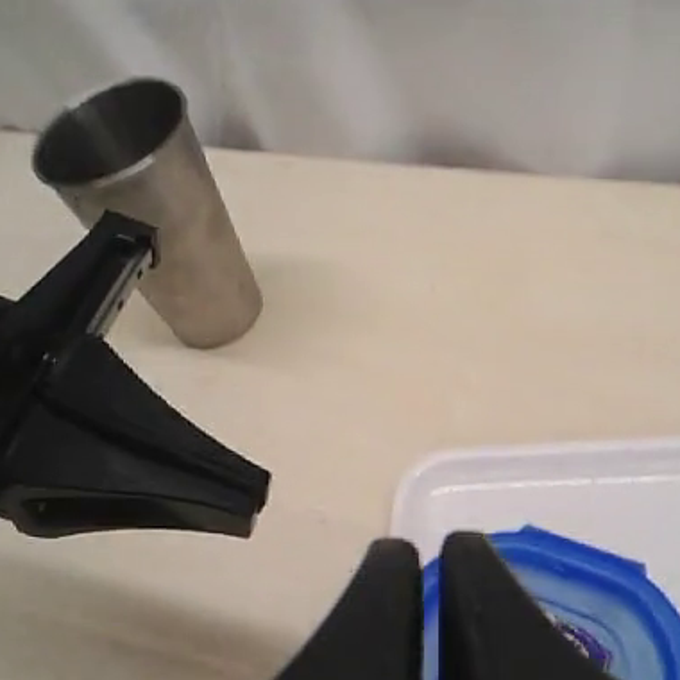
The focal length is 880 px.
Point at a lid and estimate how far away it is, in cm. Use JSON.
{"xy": [620, 627], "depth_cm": 22.9}
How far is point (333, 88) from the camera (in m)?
0.628
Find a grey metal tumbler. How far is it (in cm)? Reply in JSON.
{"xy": [154, 204], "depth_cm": 48.0}
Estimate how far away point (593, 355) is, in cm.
50.7
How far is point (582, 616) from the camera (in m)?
0.233
